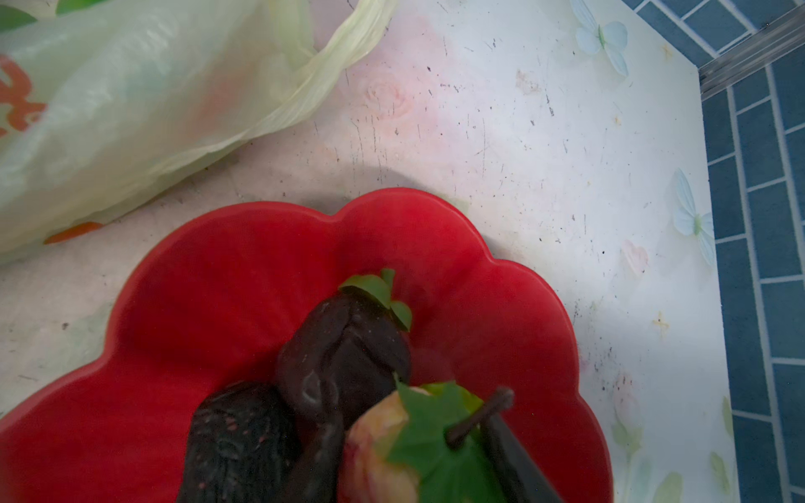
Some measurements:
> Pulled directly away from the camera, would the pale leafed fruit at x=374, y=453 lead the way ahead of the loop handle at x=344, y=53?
No
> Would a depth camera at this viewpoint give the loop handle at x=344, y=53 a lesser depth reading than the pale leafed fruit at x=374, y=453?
No
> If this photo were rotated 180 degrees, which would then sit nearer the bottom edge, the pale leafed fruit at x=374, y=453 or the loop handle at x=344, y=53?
The loop handle
